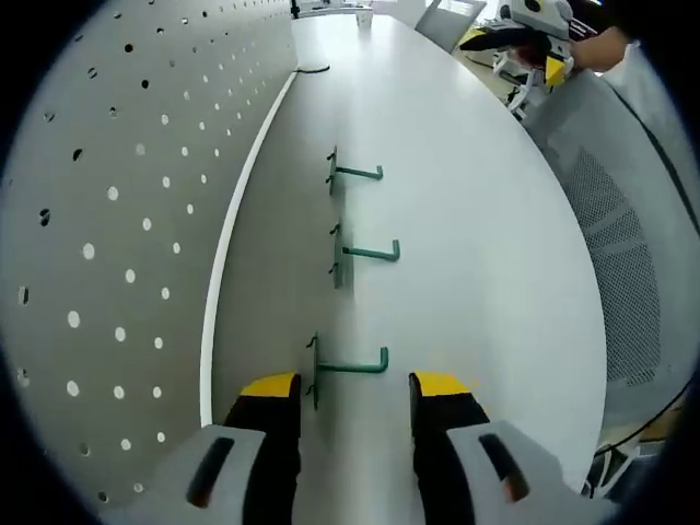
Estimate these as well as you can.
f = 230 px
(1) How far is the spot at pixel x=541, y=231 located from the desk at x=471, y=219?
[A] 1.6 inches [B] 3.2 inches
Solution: [B] 3.2 inches
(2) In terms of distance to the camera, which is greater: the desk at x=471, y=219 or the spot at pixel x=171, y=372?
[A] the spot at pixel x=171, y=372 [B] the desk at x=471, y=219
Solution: [B] the desk at x=471, y=219
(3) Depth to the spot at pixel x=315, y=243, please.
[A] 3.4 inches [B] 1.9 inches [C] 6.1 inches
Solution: [C] 6.1 inches
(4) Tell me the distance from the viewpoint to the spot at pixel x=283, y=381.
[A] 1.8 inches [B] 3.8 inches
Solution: [B] 3.8 inches
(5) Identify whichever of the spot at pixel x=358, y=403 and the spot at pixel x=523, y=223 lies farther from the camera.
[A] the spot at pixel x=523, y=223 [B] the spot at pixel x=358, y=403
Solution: [A] the spot at pixel x=523, y=223
